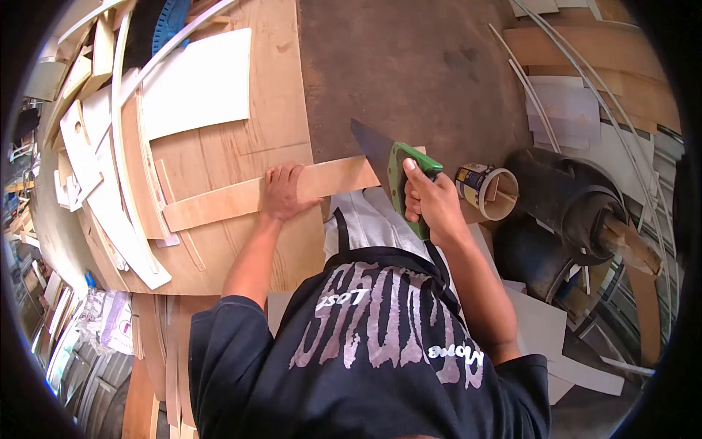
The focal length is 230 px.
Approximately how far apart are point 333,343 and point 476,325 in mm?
243

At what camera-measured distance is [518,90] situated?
1192 mm

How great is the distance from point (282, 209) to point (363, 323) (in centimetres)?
35.9

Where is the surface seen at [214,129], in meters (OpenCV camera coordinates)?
(-0.342, -0.209, 0.472)

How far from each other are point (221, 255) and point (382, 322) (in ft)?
1.846

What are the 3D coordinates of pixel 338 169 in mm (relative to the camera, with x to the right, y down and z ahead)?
(-24, -102, 547)

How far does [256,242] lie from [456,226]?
35.8cm

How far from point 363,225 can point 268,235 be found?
0.257 m

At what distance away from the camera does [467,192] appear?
1.272 m

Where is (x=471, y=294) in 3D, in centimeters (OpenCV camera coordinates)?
(19.1, 12.8, 29.3)

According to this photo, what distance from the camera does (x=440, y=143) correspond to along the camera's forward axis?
50.64 inches

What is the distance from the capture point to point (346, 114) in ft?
3.929

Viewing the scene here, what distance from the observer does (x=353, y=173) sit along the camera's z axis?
21.88 inches

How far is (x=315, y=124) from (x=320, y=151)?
18.0 centimetres

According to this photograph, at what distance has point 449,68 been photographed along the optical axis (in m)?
1.123

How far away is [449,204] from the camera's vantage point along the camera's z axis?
28.2cm

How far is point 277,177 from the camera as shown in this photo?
49.0 centimetres

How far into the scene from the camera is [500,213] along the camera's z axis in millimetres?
1137
